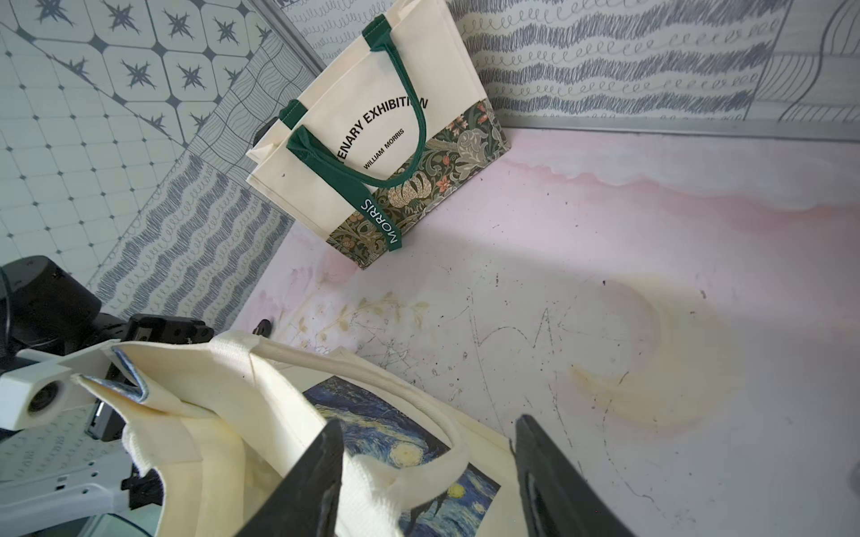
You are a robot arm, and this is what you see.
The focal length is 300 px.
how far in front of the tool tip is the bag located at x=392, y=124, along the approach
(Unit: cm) 43.2 cm
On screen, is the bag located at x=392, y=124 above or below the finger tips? Above
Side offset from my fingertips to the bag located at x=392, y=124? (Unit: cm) Left: 5.4 cm
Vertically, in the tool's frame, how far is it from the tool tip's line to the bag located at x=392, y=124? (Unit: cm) Up: 5.9 cm
